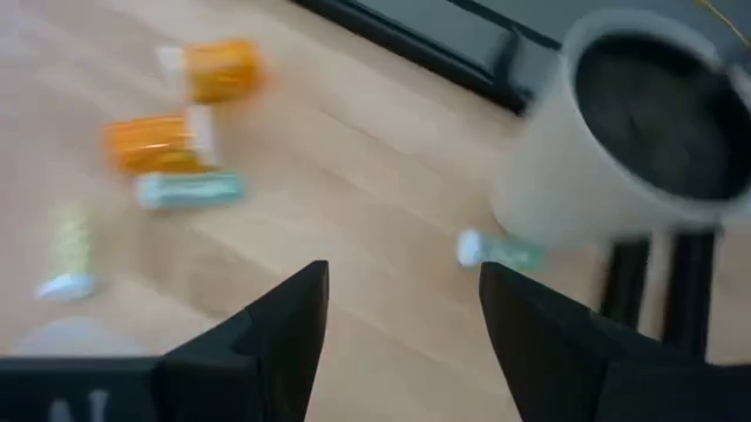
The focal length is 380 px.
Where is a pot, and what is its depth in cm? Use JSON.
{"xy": [635, 140], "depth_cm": 20.2}
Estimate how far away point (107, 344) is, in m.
0.240
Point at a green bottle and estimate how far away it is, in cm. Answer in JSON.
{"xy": [499, 249], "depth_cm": 30.4}
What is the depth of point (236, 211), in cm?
28.6
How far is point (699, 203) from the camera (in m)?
0.189
